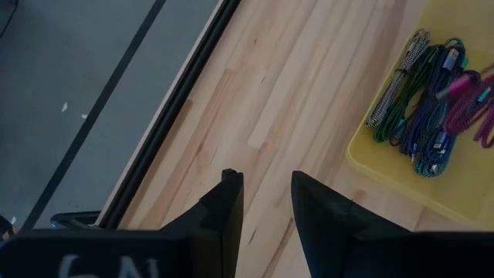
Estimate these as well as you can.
Prompt: The yellow tray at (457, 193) is on the left or the right of the end effector?
Response: right

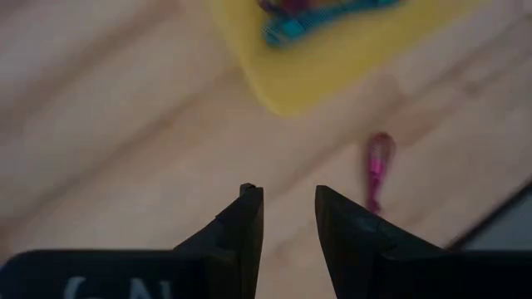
Prompt: The yellow tray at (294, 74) is on the left or the right of the end effector?
Response: right

